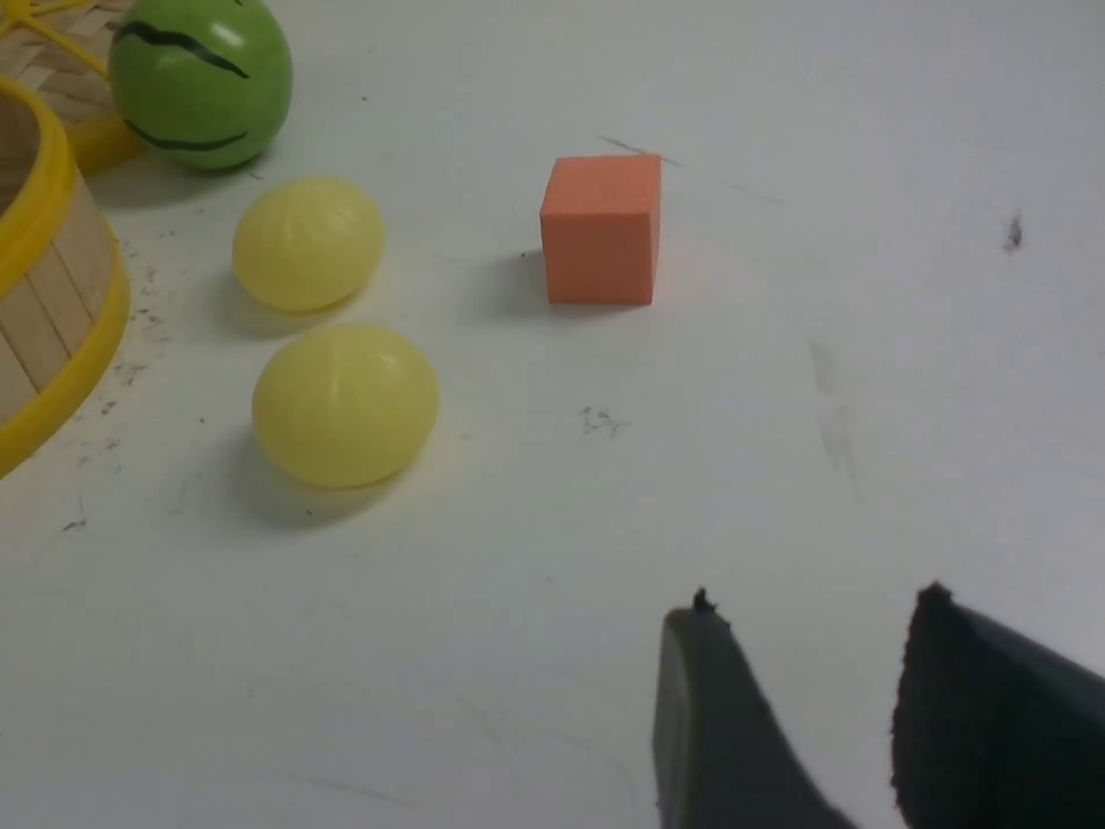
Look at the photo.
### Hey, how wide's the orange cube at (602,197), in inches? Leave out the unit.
1.4

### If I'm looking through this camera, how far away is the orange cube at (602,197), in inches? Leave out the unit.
12.7

